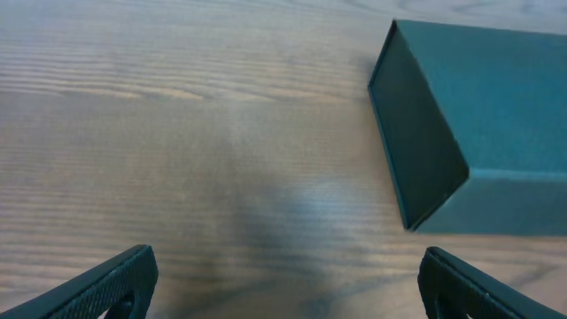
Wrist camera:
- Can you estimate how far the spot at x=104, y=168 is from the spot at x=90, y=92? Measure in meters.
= 0.102
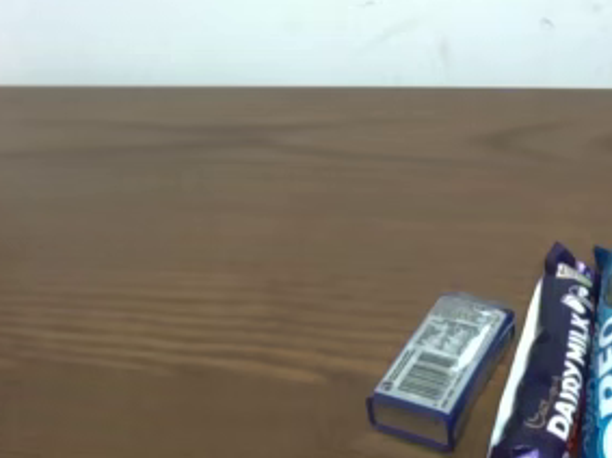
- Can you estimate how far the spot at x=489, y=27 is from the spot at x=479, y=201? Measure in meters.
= 0.213
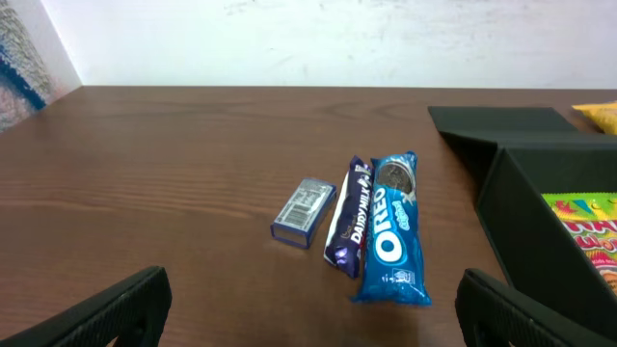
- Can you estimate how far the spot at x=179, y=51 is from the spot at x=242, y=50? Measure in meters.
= 0.129
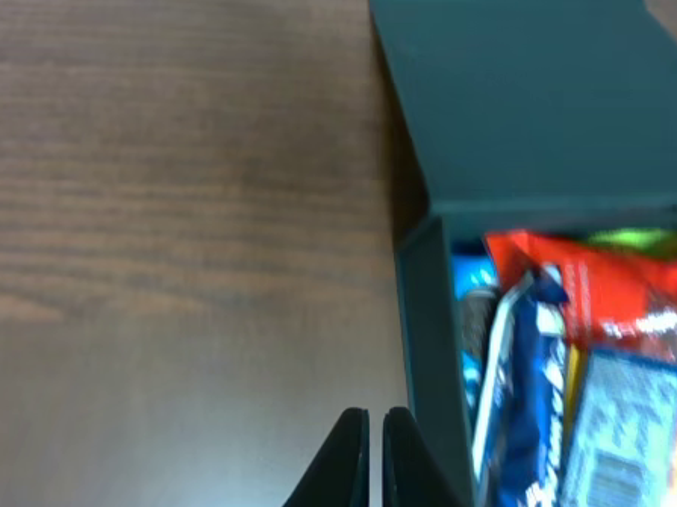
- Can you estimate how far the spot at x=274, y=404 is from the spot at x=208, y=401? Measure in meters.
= 0.034
